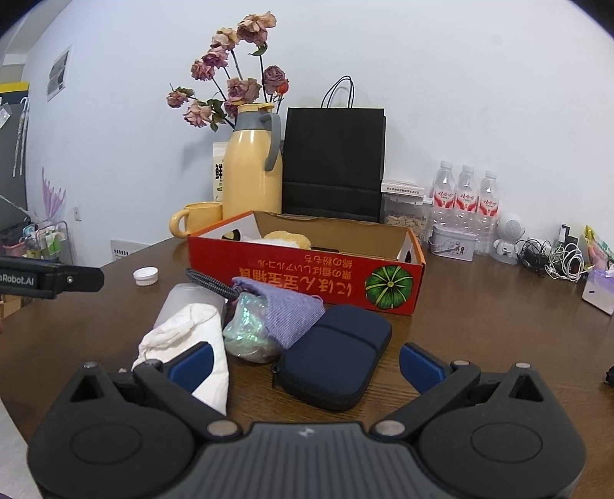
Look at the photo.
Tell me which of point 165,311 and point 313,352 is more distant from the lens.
Point 165,311.

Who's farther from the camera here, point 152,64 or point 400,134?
Point 152,64.

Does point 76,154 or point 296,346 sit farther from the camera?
Point 76,154.

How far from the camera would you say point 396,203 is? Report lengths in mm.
Around 614 millimetres.

